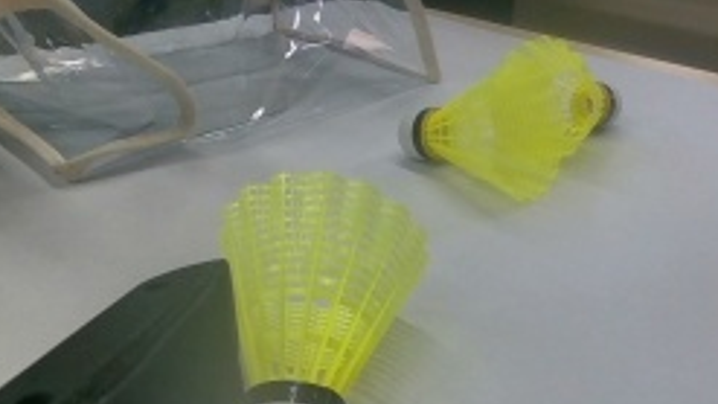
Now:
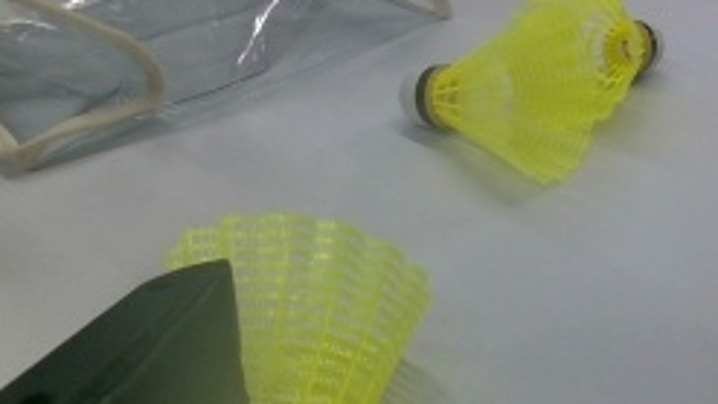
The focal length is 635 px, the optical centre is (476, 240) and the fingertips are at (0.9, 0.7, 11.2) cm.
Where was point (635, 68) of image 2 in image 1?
[596, 119]
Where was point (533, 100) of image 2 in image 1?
[511, 137]
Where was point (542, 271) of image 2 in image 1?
[518, 264]
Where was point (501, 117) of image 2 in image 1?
[484, 150]
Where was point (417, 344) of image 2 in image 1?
[413, 308]
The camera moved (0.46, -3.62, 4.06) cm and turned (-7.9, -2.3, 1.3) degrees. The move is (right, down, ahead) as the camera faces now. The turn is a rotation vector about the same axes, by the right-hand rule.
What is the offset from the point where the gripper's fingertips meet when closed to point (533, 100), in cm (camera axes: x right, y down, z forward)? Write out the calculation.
Same point in image 1: (511, 137)
Lens distortion: small
Without the rotation = (511, 137) rotated by (7.9, 2.3, -1.3) degrees = (535, 43)
Shift in y = 43 − 100 = -57 px
Pixels from centre = 43 − 240 = -197 px
Depth = (focal length × move down − pixels from centre × move ahead) / shift = (635 × (-3.62) − (-197) × 4.06) / (-57) = (-2298.7 − (-799.82)) / (-57) = -1498.88 / (-57) = 26.3 cm
Right of the camera = (x − centre x) × depth / focal length = (533 − 476) × 26.3 / 635 = 2.4 cm
Down from the camera = (y − centre y) × depth / focal length = (100 − 240) × 26.3 / 635 = -5.8 cm
From the fingertips = (right, down, depth) − fingertips = (2.4, -5.8, 26.3) − (0.9, 0.7, 11.2) = (1.5, -6.5, 15.1) cm
Is that point where the fingertips would close? no
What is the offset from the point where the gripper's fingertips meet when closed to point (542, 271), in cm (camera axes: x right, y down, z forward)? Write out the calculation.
Same point in image 1: (518, 264)
Lens distortion: small
Without the rotation = (518, 264) rotated by (7.9, 2.3, -1.3) degrees = (544, 175)
Shift in y = 175 − 271 = -96 px
Pixels from centre = 175 − 240 = -65 px
Depth = (focal length × move down − pixels from centre × move ahead) / shift = (635 × (-3.62) − (-65) × 4.06) / (-96) = (-2298.7 − (-263.9)) / (-96) = -2034.8 / (-96) = 21.2 cm
Right of the camera = (x − centre x) × depth / focal length = (542 − 476) × 21.2 / 635 = 2.2 cm
Down from the camera = (y − centre y) × depth / focal length = (271 − 240) × 21.2 / 635 = 1.0 cm
From the fingertips = (right, down, depth) − fingertips = (2.2, 1.0, 21.2) − (0.9, 0.7, 11.2) = (1.3, 0.3, 10.0) cm
Is that point where the fingertips would close? no
